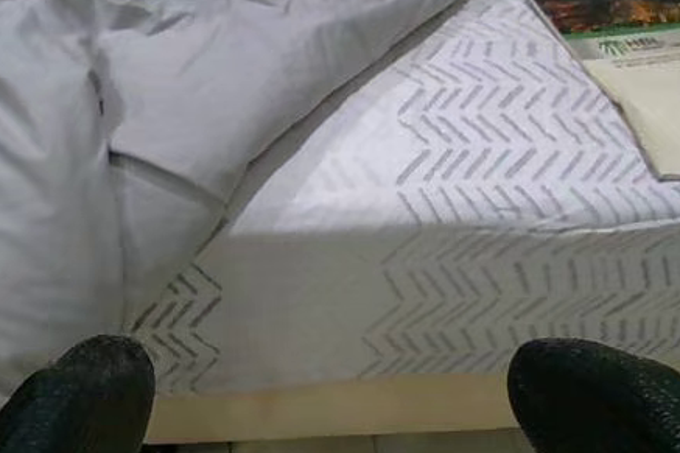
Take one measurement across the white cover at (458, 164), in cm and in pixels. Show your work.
Physical size: about 31.8 cm
Edge pixels: (446, 18), (476, 370)
Apparent size = sqrt((476 - 446)^2 + (370 - 18)^2) = 353 px
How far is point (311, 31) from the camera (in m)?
0.451
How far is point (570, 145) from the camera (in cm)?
47.2
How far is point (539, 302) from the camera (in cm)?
50.1
